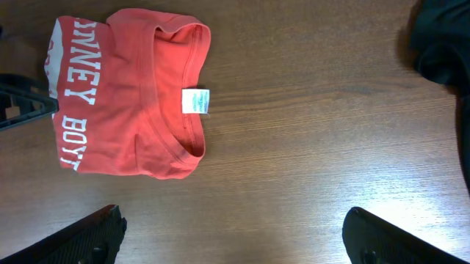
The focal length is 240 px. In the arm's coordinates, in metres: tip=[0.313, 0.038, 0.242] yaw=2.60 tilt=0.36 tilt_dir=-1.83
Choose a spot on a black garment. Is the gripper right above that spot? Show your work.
Black garment: pixel (441, 30)
Spot straight below the gripper: (251, 140)
Error right in the picture ≈ 0.231 m
Error up in the picture ≈ 0.142 m
Picture right, in the arm's axes = (cos(yaw), sin(yaw)) = (cos(2.60), sin(2.60)) = (-0.857, 0.516)
Picture up, in the arm's axes = (-sin(yaw), cos(yaw)) = (-0.516, -0.857)
Move = error right × picture right + error up × picture up = 0.231 × (-0.857, 0.516) + 0.142 × (-0.516, -0.857) = (-0.271, -0.002) m
Goal = tip + move = (0.313, 0.038) + (-0.271, -0.002) = (0.042, 0.036) m
Distance to move = √((-0.271)² + (-0.002)²) = 0.271 m
Lined up (within 0.02 m)? 0.271 ≥ 0.02, so no
